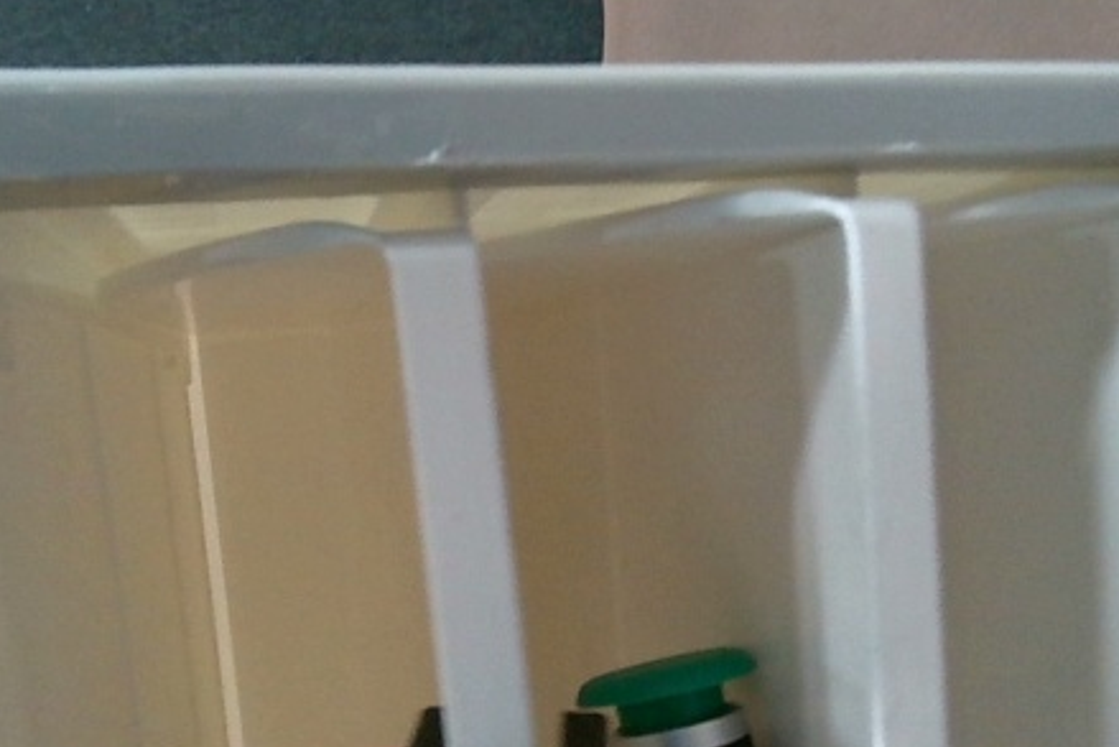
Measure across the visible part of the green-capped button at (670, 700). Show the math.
True span ≈ 1.4 cm
Edge pixels: (661, 661), (677, 728)
Span in pixels = √((677 - 661)² + (728 - 661)²) = 69 px
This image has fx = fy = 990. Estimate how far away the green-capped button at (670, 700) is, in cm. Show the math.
Depth = focal length × true span / span in pixels = 990 × 1.4 / 69 = 20.1 cm
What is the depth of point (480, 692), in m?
0.14
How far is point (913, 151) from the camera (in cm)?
14.6
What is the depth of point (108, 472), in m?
0.20
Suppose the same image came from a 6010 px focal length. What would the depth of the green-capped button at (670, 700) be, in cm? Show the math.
Depth = focal length × true span / span in pixels = 6010 × 1.4 / 69 = 121.9 cm
